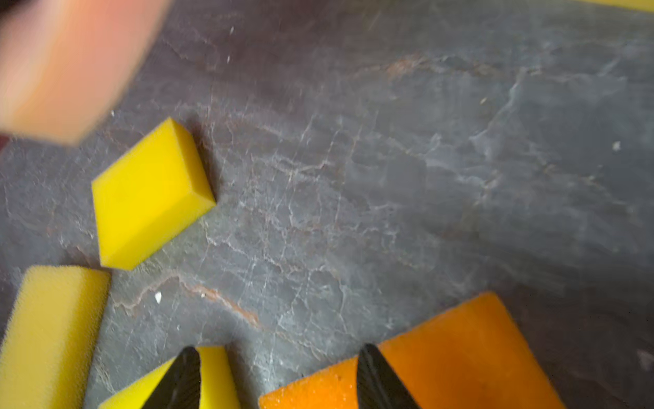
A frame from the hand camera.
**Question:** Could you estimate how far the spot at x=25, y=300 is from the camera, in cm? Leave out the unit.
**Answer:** 24.0

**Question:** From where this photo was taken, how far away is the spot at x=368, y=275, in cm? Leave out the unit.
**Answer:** 19.3

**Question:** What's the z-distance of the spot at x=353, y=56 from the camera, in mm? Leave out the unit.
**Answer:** 235

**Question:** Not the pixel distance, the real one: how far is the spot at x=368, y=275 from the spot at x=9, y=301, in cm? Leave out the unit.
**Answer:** 32.8

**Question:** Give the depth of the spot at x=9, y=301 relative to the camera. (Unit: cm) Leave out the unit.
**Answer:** 28.8

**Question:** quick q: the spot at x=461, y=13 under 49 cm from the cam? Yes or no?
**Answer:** Yes.

